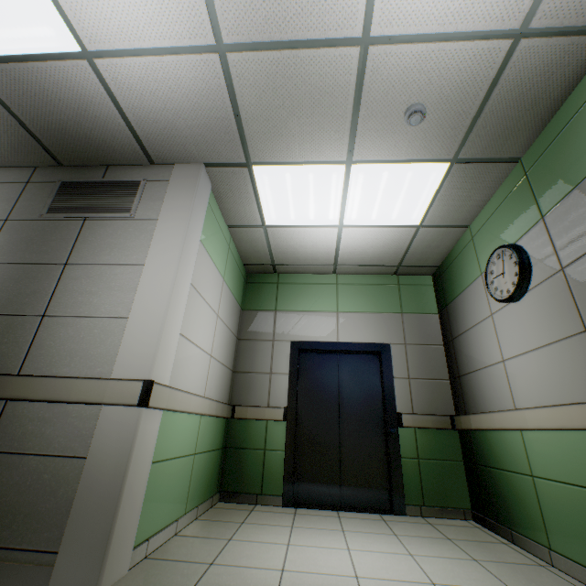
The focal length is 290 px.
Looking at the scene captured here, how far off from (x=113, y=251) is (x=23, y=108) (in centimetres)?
143

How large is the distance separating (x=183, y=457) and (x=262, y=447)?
58.0 inches

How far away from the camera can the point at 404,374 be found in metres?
4.22

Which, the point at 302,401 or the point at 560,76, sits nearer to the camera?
the point at 560,76

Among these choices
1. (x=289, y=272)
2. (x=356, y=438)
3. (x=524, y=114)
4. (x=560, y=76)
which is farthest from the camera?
(x=289, y=272)

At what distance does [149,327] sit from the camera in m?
2.26

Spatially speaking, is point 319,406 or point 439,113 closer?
point 439,113

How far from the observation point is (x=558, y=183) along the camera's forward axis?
233 centimetres

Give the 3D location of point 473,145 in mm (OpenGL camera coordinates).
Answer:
(1638, 1340, -2654)

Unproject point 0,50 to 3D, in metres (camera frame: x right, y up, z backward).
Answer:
(-2.14, 1.77, -2.14)

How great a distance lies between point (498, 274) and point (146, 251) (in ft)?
11.2

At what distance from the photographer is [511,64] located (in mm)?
2070

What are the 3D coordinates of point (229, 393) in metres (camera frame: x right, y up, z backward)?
(-0.90, -1.42, -4.15)

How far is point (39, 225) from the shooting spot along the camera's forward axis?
9.18 feet

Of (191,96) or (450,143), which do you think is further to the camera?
(450,143)

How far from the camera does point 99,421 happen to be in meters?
1.99

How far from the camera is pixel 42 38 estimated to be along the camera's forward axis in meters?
2.06

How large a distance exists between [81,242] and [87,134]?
40.3 inches

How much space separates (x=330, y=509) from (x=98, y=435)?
2.94 m

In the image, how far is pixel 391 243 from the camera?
4078mm

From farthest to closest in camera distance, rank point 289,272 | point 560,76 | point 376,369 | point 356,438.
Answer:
1. point 289,272
2. point 376,369
3. point 356,438
4. point 560,76

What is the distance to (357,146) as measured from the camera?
8.95ft

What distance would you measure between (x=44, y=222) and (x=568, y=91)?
180 inches
